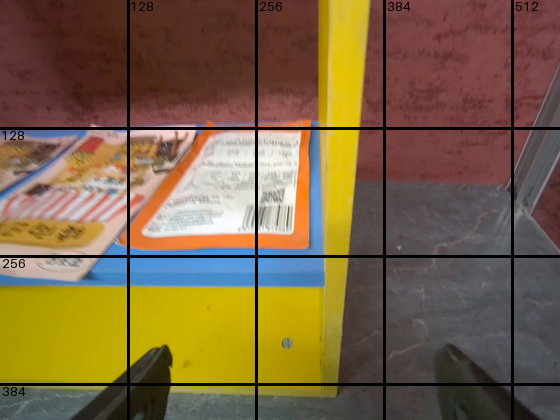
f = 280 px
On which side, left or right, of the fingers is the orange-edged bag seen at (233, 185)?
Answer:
left
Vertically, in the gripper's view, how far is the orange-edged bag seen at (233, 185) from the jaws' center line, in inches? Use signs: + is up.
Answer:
0.3
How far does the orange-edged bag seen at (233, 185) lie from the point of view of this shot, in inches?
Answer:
8.1
